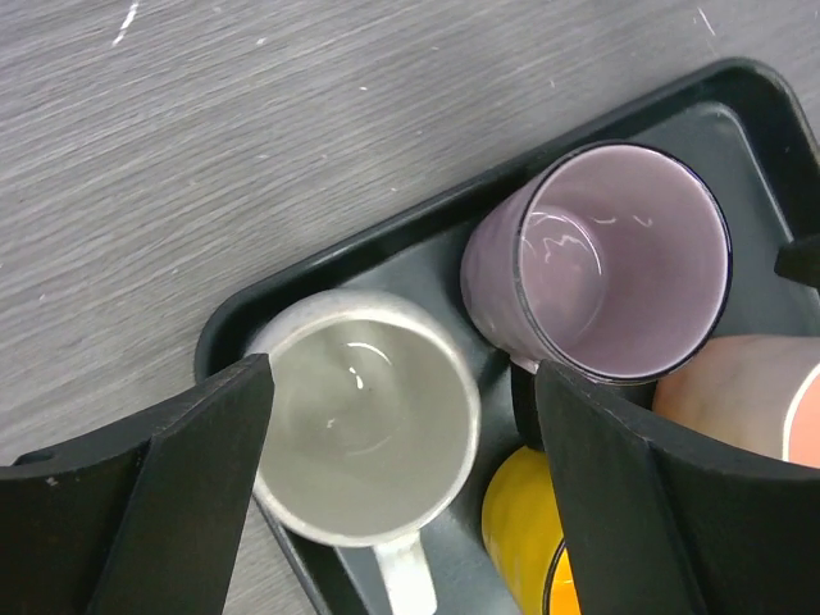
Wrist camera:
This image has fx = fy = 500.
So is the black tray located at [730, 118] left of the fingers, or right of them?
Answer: Right
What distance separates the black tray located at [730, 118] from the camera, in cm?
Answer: Roughly 28.8 centimeters
